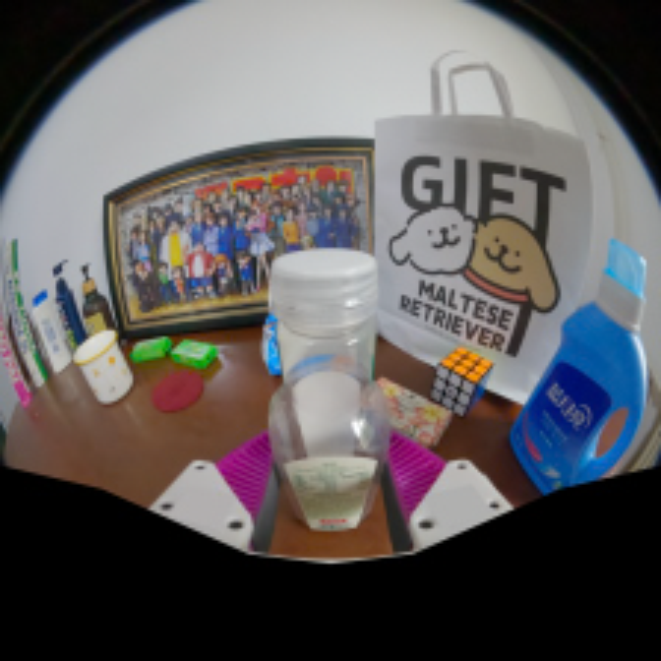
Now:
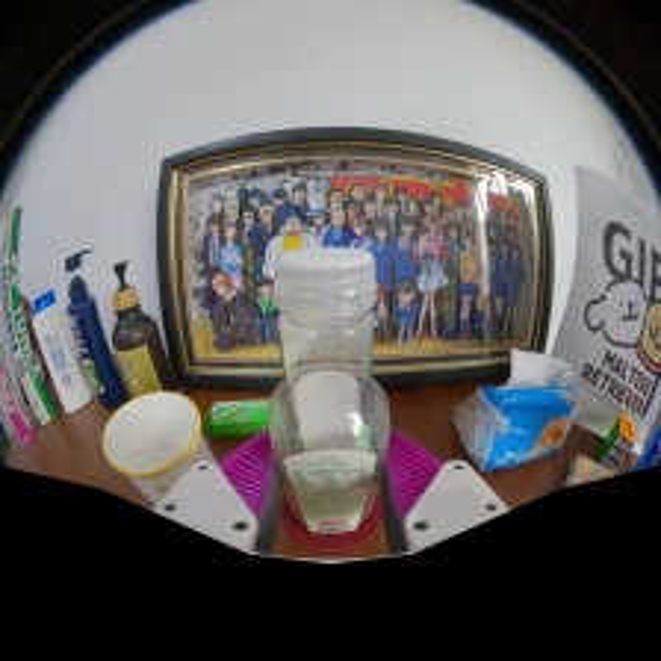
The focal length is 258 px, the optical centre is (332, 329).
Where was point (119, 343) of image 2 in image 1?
[86, 314]
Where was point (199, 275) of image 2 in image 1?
[129, 266]
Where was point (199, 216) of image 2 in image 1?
[126, 229]
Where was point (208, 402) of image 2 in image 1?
[134, 343]
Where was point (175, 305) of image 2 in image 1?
[117, 286]
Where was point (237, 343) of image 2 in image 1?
[151, 305]
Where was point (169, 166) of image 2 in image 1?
[107, 199]
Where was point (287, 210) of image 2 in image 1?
[172, 217]
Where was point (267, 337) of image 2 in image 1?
[166, 299]
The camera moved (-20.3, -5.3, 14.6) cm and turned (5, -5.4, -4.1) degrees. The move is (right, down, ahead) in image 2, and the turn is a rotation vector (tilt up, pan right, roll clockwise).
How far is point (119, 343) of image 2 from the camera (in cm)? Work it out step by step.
Same point in image 1: (86, 314)
Lens distortion: too large to triangulate
Depth ≈ 23.5 cm
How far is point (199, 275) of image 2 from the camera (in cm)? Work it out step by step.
Same point in image 1: (129, 266)
Lens distortion: too large to triangulate
Depth ≈ 30.6 cm
